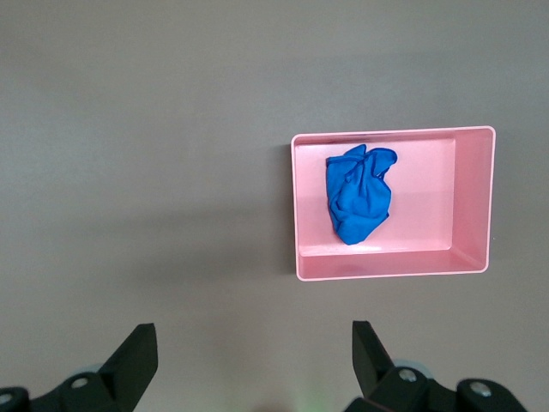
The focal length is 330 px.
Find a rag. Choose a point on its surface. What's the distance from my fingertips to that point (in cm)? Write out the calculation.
Where the fingertips would meet: pixel (254, 328), depth: about 16.4 cm
Rag: pixel (358, 195), depth: about 60.2 cm
Forward = object depth - fingertip depth = 60.2 - 16.4 = 43.8 cm
Right of the fingertips: about 16.0 cm
Down from the fingertips: about -8.2 cm
Straight-line distance = sqrt(forward^2 + right^2 + down^2) = sqrt(43.8^2 + 16.0^2 + (-8.2)^2) = 47.3 cm
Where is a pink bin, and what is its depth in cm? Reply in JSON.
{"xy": [386, 274], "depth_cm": 56.4}
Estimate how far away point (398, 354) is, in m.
0.691
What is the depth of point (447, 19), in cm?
58.0
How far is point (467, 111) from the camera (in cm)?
60.6
